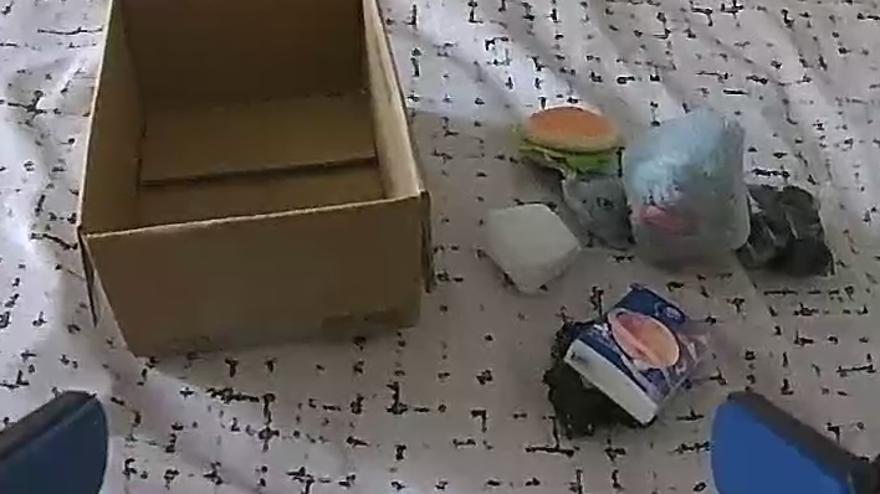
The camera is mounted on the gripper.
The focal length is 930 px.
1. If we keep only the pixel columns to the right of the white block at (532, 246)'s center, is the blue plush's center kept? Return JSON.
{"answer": "yes"}
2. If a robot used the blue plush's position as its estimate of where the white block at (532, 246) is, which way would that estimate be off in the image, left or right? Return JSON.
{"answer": "right"}
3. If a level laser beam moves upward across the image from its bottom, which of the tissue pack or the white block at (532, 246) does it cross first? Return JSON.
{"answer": "the tissue pack"}
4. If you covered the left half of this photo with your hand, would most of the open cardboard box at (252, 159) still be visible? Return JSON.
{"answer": "no"}
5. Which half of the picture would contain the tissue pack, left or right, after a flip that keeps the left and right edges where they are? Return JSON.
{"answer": "right"}
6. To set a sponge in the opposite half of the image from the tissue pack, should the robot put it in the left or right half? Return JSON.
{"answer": "left"}
